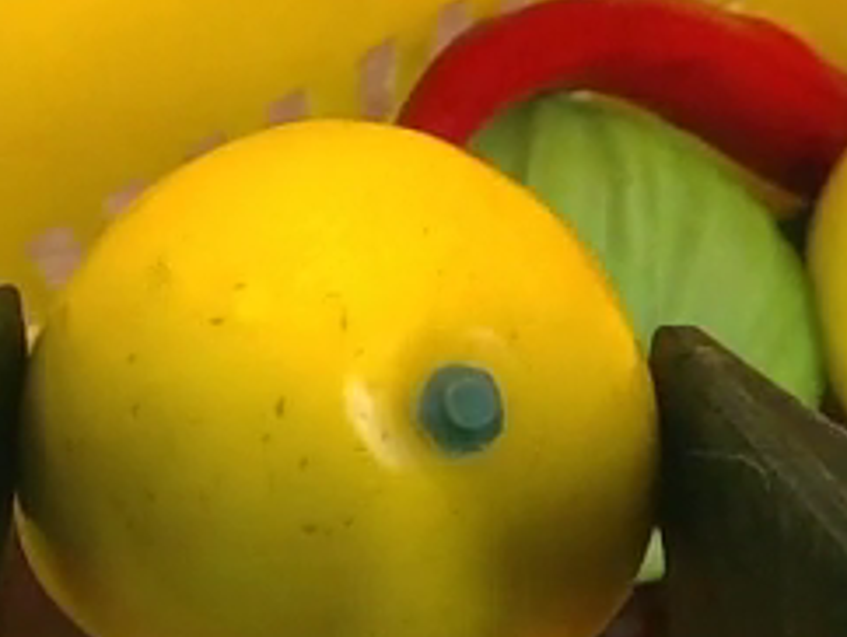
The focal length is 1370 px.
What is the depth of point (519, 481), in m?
0.118
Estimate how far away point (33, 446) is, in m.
0.130
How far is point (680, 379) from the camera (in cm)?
13.2
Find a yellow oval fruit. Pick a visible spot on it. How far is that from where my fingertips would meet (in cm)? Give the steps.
Where the fingertips would meet: at (340, 340), depth ≈ 14.9 cm
Yellow oval fruit: at (337, 404), depth ≈ 11.4 cm
Ahead = object depth - fingertip depth = 11.4 - 14.9 = -3.5 cm
Right of the fingertips ≈ 0.0 cm
Down from the fingertips ≈ 0.1 cm
Distance = sqrt(ahead^2 + right^2 + down^2) = sqrt((-3.5)^2 + 0.0^2 + 0.1^2) = 3.5 cm
